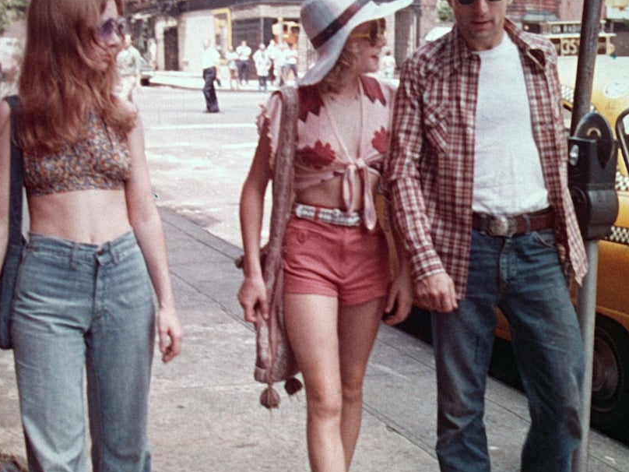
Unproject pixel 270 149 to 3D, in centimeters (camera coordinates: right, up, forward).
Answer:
(-13, 26, 319)

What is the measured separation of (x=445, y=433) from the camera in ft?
10.9

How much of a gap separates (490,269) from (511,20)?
0.82 m

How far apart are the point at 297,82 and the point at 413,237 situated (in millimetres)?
588

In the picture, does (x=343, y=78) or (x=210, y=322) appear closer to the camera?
(x=343, y=78)

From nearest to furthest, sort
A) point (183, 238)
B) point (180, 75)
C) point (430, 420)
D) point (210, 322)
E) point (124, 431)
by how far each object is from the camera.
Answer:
point (124, 431) < point (430, 420) < point (210, 322) < point (183, 238) < point (180, 75)

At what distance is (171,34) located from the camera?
177 ft

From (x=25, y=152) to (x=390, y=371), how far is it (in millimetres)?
3269

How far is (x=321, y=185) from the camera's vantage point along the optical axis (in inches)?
126

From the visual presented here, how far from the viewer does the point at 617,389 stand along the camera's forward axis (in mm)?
4991

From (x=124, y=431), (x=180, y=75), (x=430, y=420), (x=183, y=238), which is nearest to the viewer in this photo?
(x=124, y=431)

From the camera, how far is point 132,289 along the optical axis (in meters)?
2.87

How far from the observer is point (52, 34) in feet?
9.01

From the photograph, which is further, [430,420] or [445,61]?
[430,420]

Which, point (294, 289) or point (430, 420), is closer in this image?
point (294, 289)

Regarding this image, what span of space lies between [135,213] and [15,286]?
1.25ft

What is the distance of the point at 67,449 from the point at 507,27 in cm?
182

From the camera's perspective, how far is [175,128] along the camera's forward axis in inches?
884

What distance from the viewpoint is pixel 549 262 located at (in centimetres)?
325

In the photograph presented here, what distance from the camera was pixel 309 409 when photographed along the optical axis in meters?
3.23

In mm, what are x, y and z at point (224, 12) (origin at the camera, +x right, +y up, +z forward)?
(-3471, 8605, 40804)

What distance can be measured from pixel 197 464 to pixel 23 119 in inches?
76.7

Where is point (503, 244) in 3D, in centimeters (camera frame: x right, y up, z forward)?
(57, -2, 320)
